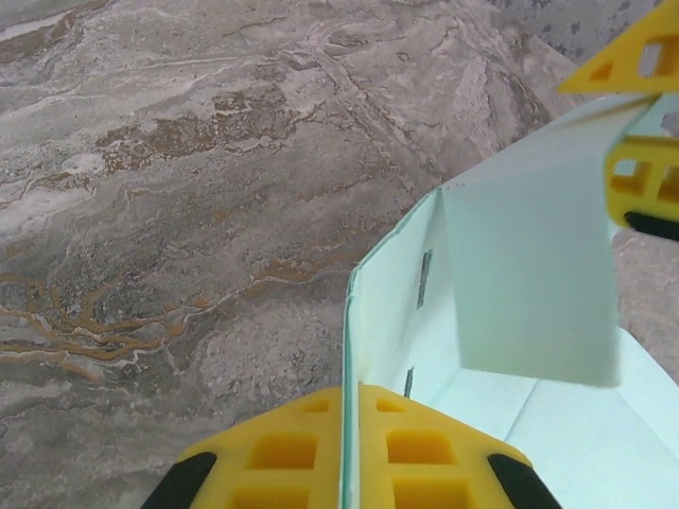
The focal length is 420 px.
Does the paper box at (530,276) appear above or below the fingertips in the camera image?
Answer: above
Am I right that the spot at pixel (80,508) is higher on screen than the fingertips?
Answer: no
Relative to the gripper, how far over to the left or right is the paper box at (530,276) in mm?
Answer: 47 to the right
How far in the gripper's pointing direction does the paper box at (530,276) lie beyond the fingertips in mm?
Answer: 28
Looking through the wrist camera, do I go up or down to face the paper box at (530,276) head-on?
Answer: up
